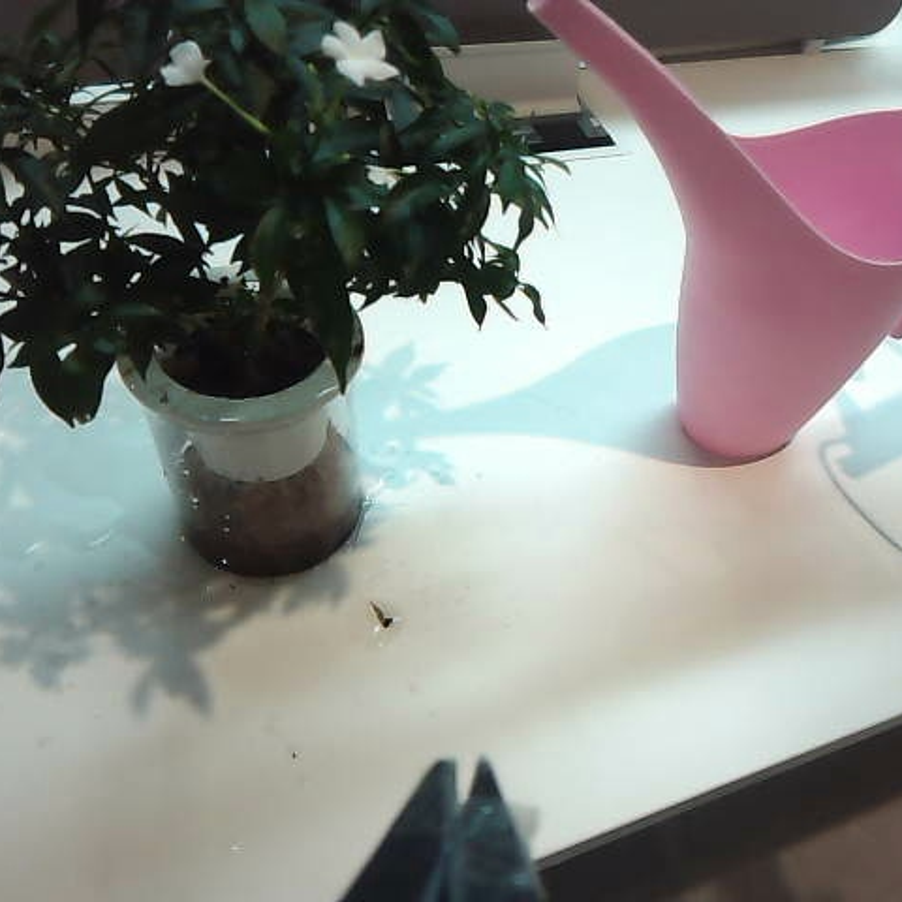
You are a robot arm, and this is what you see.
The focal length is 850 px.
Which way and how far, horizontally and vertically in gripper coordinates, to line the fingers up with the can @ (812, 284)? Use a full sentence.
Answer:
To line the gripper up with the can @ (812, 284) in its own frame, it should move 138 millimetres right and 53 millimetres down.
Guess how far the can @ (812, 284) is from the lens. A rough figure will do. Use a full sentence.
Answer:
The camera sees the can @ (812, 284) at a depth of 424 millimetres.
